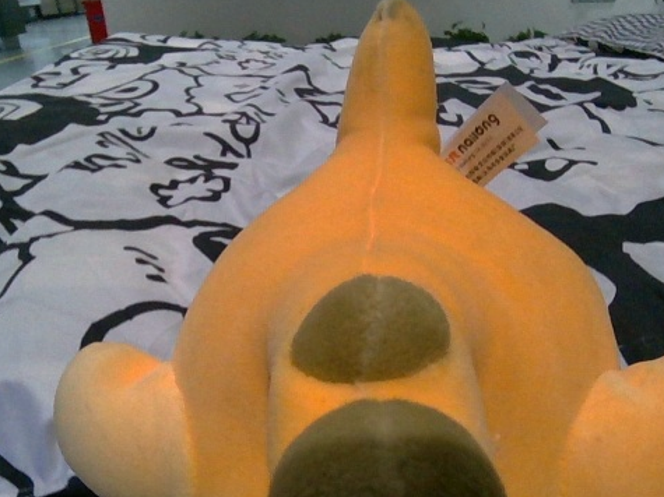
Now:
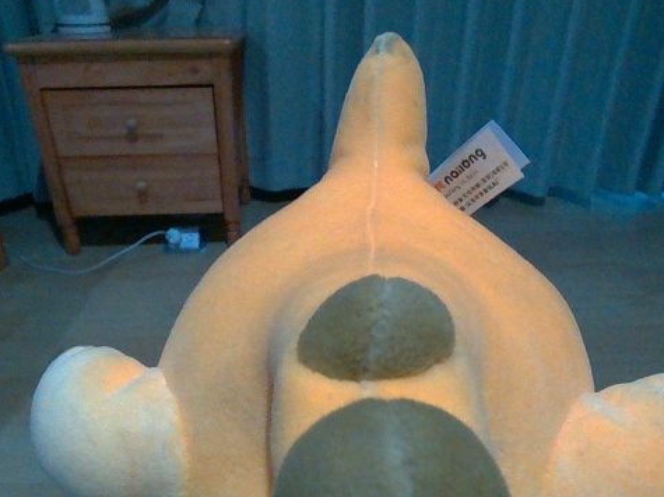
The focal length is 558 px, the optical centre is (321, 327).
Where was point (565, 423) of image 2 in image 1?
moved
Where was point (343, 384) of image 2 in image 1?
moved
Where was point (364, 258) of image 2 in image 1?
moved
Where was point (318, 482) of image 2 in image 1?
on the gripper
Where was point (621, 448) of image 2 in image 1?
moved
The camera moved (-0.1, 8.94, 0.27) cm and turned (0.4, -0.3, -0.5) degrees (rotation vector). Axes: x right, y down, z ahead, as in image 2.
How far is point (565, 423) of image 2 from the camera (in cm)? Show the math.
Same point in image 1: it moved, so can't triangulate
Estimated depth ≈ 12.0 cm
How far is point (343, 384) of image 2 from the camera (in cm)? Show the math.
Same point in image 1: it moved, so can't triangulate
Estimated depth ≈ 7.1 cm
